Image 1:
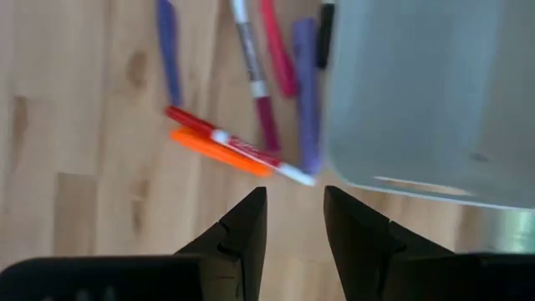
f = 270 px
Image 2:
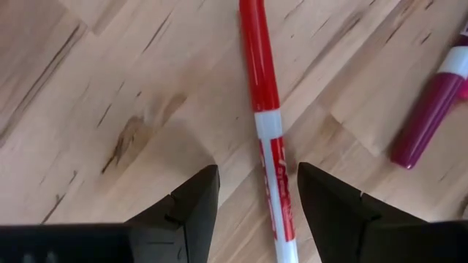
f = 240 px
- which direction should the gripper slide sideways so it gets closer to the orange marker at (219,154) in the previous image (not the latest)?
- left
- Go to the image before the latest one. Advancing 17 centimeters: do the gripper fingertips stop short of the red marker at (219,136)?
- no
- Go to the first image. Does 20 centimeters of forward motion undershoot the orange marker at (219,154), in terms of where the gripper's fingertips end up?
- no
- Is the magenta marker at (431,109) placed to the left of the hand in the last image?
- no
